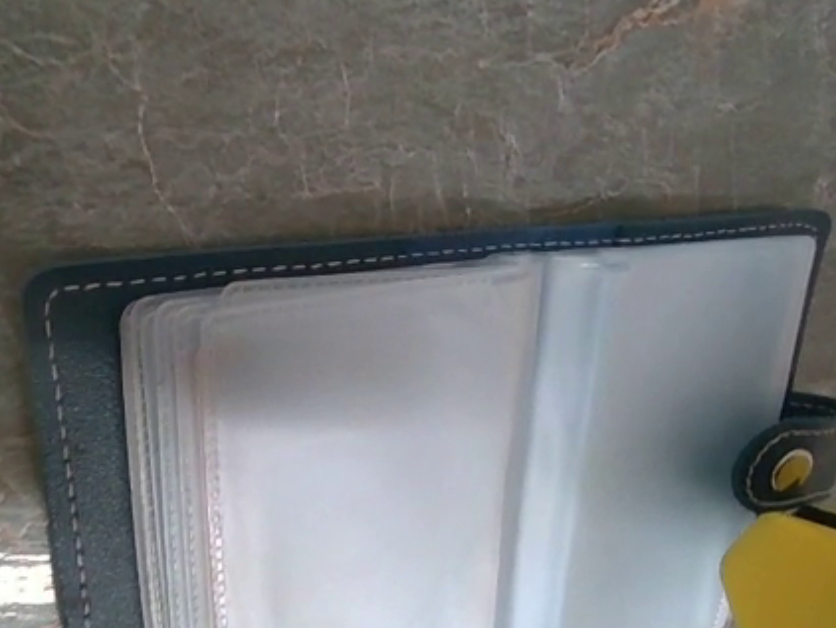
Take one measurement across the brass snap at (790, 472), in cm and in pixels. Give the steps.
Physical size ≈ 1.0 cm
Edges: (773, 490), (810, 453)
Apparent size = √((810 − 773)² + (490 − 453)²) = 52 px
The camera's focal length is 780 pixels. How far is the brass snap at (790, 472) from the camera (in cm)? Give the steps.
Distance from the camera = focal length × physical size / apparent size = 780 × 1.0 / 52 = 15.0 cm
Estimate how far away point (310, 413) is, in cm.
11.7
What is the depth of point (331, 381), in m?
0.12
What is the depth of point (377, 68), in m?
0.11
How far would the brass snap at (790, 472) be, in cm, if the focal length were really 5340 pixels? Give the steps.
Distance from the camera = focal length × physical size / apparent size = 5340 × 1.0 / 52 = 102.7 cm
